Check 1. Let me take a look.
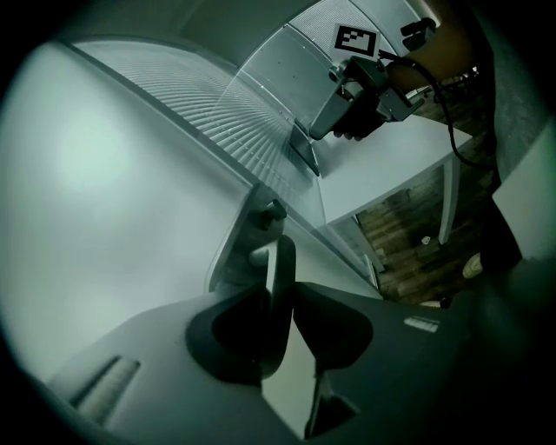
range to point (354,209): 403 millimeters
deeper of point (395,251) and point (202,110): point (395,251)
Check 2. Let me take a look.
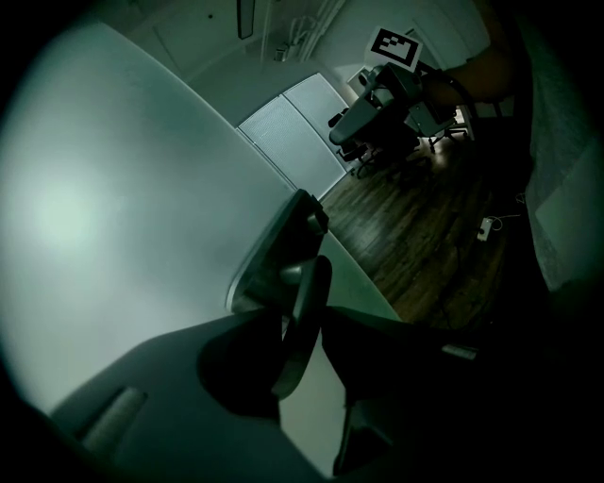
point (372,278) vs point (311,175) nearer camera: point (372,278)
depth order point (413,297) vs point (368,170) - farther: point (368,170)
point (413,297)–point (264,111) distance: 3364 millimeters
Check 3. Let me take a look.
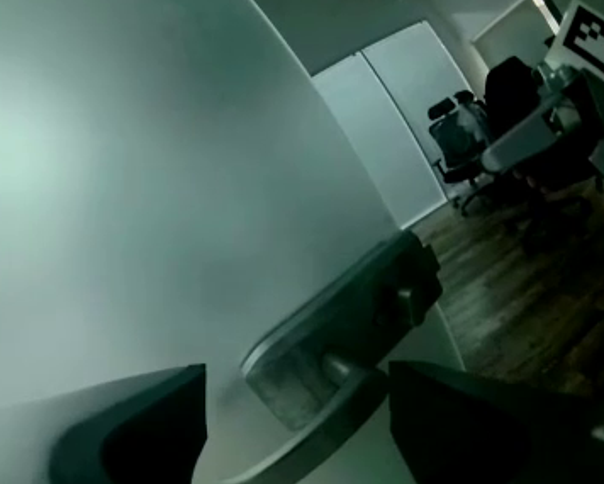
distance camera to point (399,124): 2745 millimeters
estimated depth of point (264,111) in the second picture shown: 2048 millimeters
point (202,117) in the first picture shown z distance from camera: 271 millimeters
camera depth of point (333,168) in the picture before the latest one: 2733 millimeters
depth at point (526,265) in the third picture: 1272 millimeters
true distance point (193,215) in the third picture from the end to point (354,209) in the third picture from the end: 443 millimeters
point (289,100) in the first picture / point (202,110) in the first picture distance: 2205 millimeters
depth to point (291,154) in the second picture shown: 2477 millimeters
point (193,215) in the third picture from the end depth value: 166 millimeters
